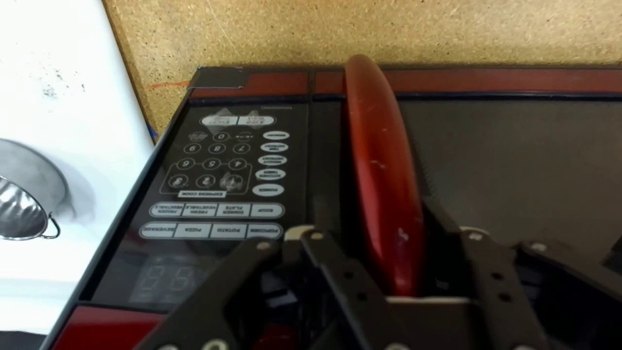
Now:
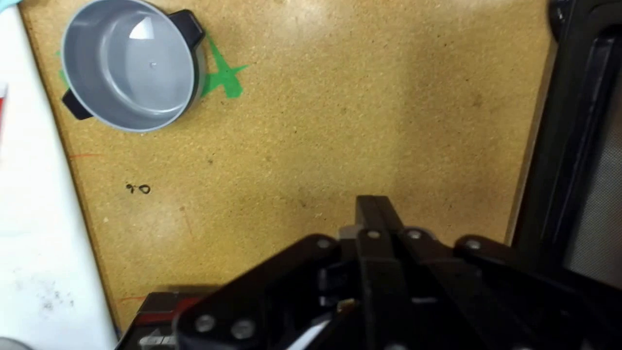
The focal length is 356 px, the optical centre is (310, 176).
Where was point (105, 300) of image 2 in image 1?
[130, 86]
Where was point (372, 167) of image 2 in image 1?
out of view
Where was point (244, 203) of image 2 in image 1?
out of view
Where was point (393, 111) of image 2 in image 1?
out of view
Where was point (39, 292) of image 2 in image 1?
[32, 71]
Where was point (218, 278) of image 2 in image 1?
[297, 53]
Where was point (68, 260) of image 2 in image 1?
[63, 14]
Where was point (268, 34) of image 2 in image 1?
out of view
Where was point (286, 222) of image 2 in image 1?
out of view
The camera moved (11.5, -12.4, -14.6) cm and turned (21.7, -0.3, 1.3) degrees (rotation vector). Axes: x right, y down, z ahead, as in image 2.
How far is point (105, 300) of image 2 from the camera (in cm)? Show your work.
Same point in image 1: (130, 86)
Lens distortion: small
With the camera's turn undone = (130, 86) rotated by (-21.7, 0.3, -1.3) degrees = (135, 227)
Parallax in y = 227 − 300 = -73 px
Pixels from centre = 227 − 176 = 51 px
Depth = (focal length × move down − pixels from centre × move ahead) ÷ parallax = (356 × (-12.4) − 51 × (-14.6)) ÷ (-73) = (-4414.4 − (-744.6)) ÷ (-73) = -3669.8 ÷ (-73) = 50.3 cm
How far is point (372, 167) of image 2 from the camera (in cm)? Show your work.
Same point in image 1: out of view, so can't triangulate
Depth ≈ 43.3 cm
